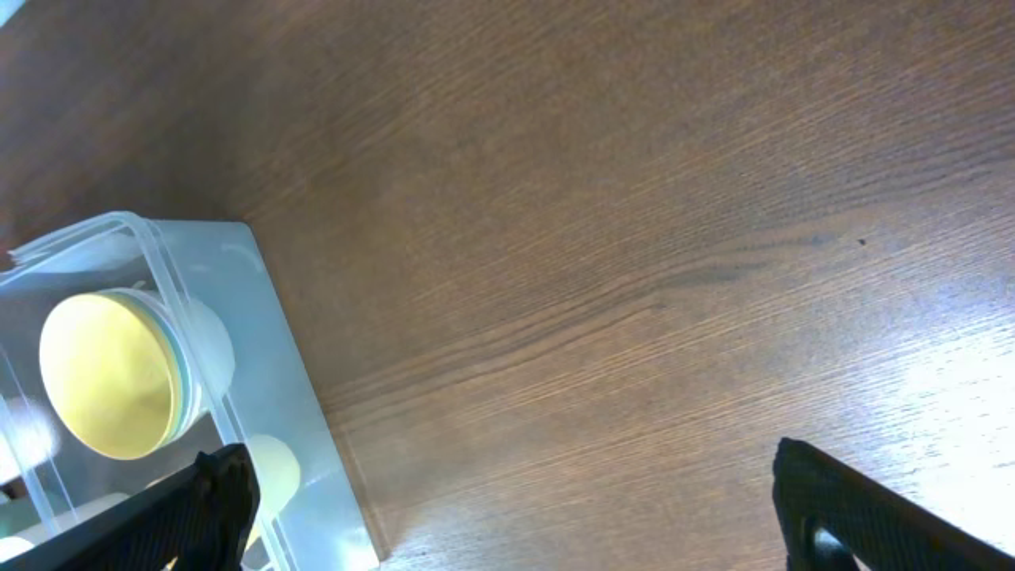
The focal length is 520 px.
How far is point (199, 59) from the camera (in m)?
0.375
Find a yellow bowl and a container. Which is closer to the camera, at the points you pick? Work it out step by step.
Yellow bowl: pixel (107, 362), depth ≈ 35.7 cm
Container: pixel (184, 267), depth ≈ 30.9 cm
Compare the depths: 30.9 < 35.7
Answer: container
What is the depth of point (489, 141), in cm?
32.5
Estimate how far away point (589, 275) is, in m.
0.321
